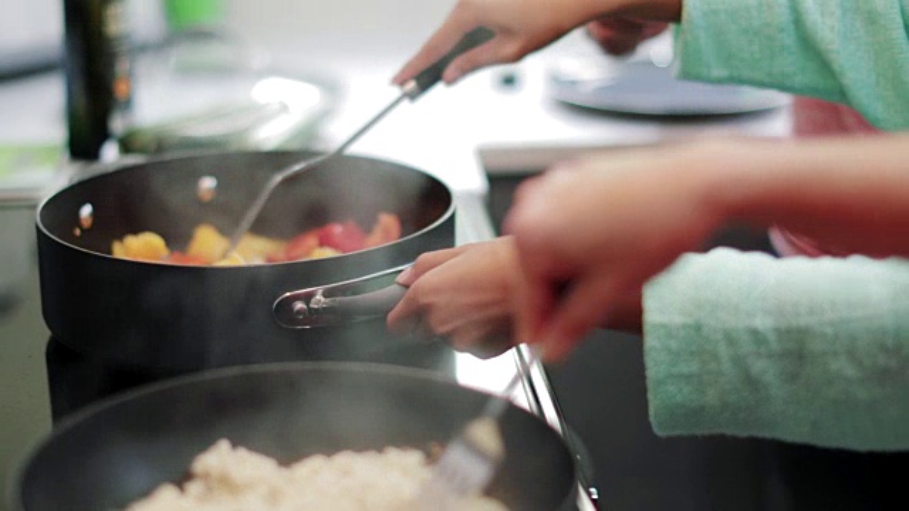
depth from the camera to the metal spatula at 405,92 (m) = 1.3
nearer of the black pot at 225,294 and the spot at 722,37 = black pot at 225,294
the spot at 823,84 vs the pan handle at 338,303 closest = pan handle at 338,303
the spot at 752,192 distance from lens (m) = 0.9
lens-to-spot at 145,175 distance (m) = 1.3
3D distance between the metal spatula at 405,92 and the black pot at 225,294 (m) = 0.3
